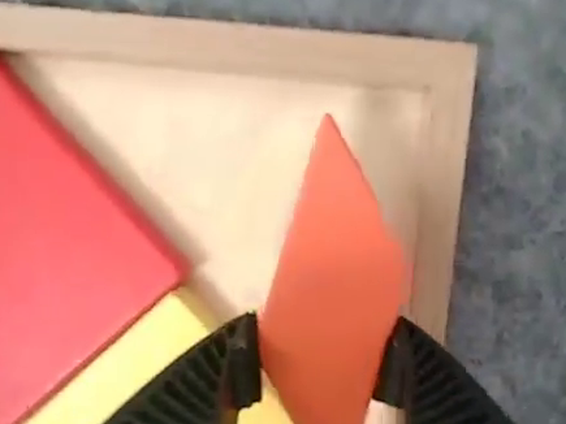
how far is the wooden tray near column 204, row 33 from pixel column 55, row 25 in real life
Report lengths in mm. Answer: About 34 mm
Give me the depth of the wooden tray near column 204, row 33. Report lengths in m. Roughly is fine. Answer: About 0.14 m
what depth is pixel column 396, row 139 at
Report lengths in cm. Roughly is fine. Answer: About 14 cm
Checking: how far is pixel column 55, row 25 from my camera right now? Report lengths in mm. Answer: About 139 mm
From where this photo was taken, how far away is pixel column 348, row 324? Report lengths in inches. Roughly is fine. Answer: About 5 in
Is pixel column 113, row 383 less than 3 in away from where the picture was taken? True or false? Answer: False
